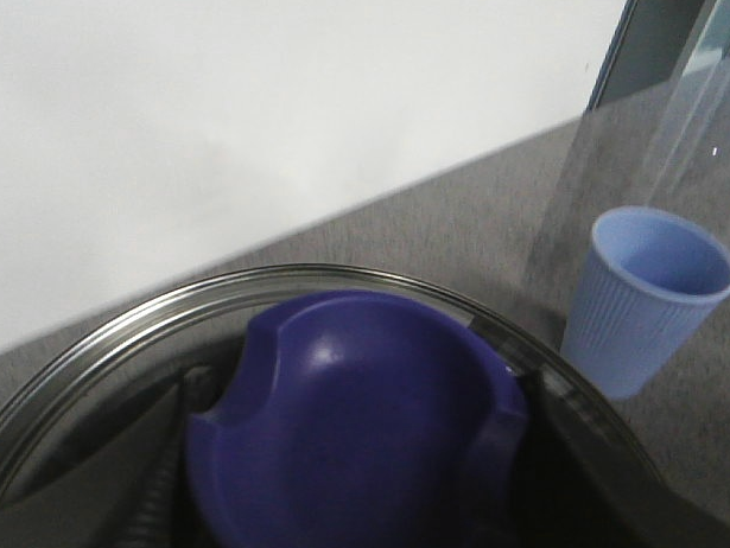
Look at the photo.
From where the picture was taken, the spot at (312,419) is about 4.4 in away.
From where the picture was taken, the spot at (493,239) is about 20.4 in away.
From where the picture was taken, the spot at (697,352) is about 17.3 in away.
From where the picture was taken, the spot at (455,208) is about 21.4 in away.
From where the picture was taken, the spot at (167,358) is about 6.5 in away.
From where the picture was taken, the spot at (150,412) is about 3.7 in away.
